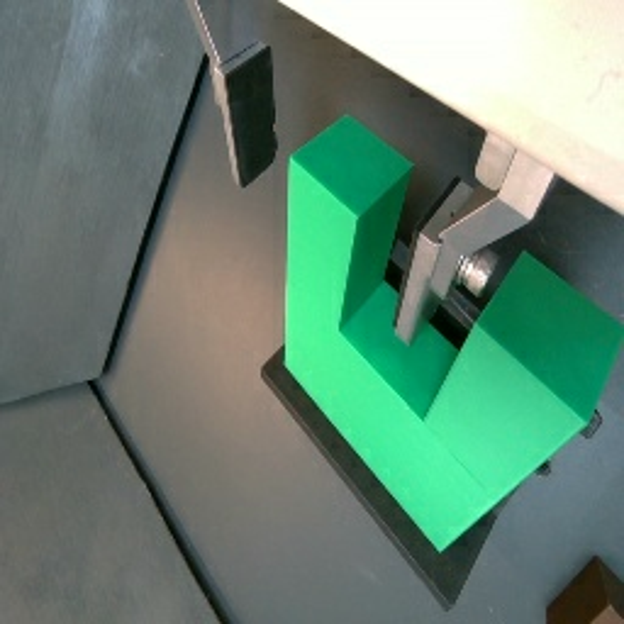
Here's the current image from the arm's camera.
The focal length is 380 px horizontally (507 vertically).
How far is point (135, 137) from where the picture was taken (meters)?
0.270 m
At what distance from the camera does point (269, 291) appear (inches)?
9.7 in
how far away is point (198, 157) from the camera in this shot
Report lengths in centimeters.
27.5 cm
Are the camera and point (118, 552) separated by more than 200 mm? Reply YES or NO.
YES
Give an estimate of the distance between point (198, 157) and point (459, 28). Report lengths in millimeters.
235 mm
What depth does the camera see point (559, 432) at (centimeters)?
9.4 cm
